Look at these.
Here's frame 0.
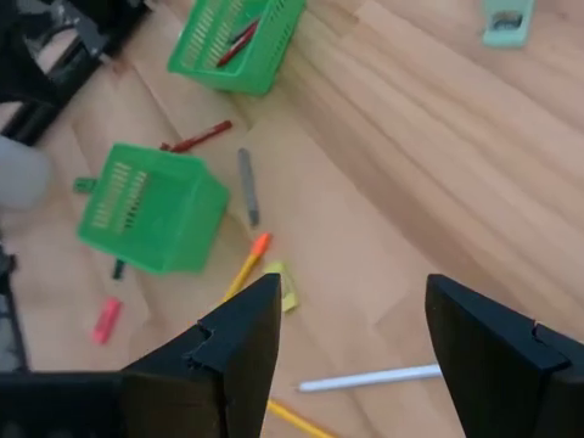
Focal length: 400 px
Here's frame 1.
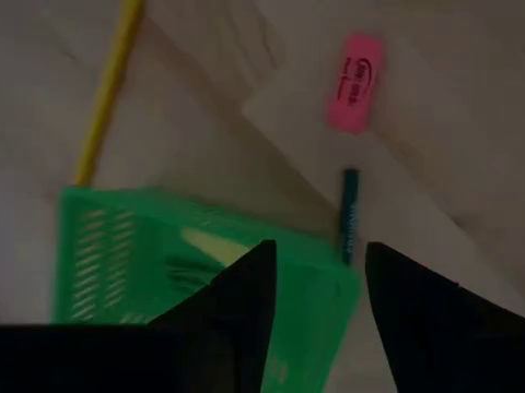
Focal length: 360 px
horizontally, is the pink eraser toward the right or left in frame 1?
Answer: right
